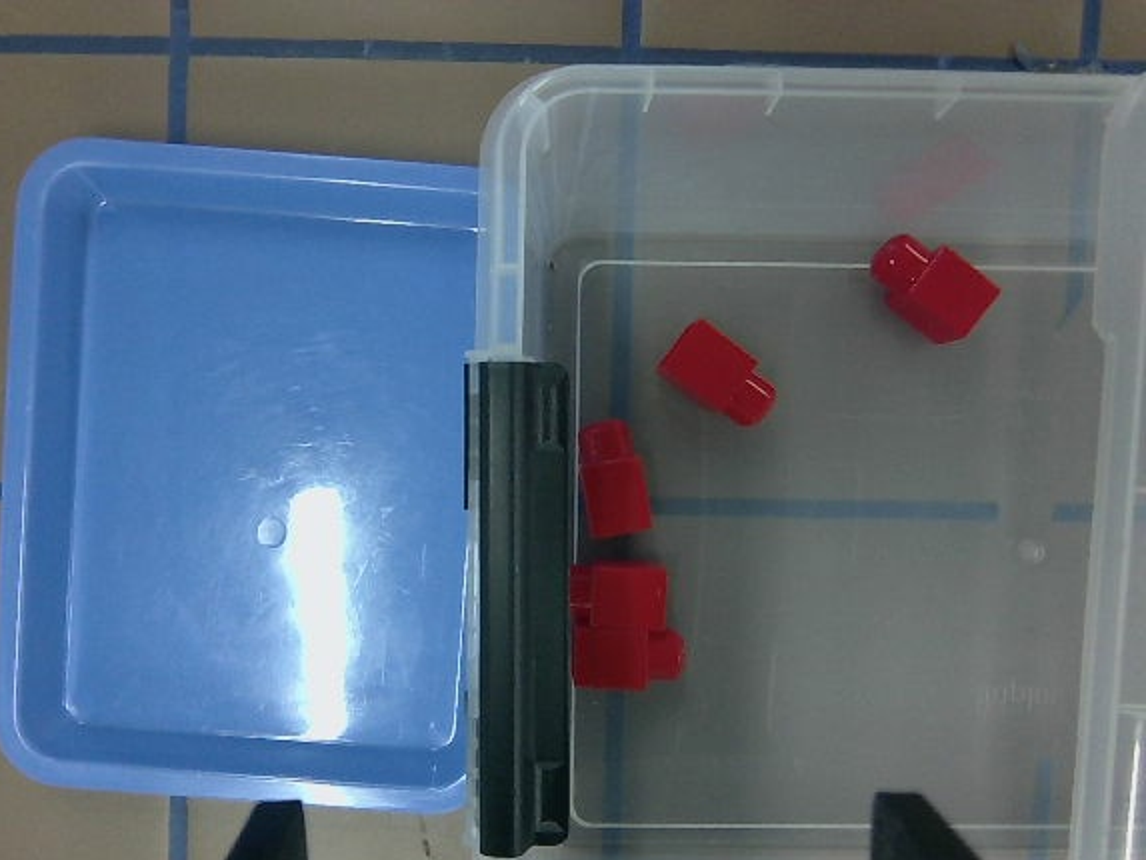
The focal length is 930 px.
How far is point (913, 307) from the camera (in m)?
0.475
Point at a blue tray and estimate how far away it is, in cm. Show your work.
Pixel: (233, 539)
Endpoints: (226, 794), (255, 153)
Span in the image = sqrt((255 - 226)^2 + (794 - 153)^2) = 642 px
Actual span ≈ 33.0 cm
Distance from the camera = focal length * actual span / span in the image = 930 * 33.0 / 642 = 47.8 cm
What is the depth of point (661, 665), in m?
0.472
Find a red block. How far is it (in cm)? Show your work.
Pixel: (939, 291)
Endpoints: (881, 246), (976, 322)
Span in the image = sqrt((976 - 881)^2 + (322 - 246)^2) = 122 px
Actual span ≈ 6.1 cm
Distance from the camera = focal length * actual span / span in the image = 930 * 6.1 / 122 = 46.5 cm
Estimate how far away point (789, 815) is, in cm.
50.9
